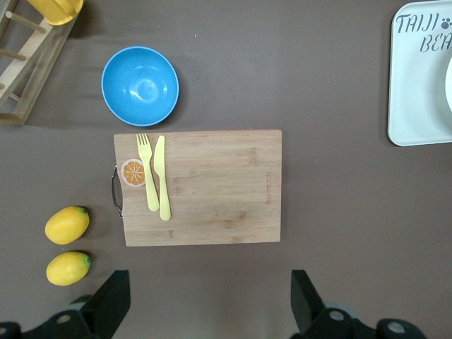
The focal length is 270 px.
The distance from the camera to the cutting board is 55.1cm.
The white plate near (419, 120) has a depth from the camera of 54.9cm.
The orange near (132, 169) is at a depth of 54.2cm.
The orange near (132, 169) measures 4.5cm across.
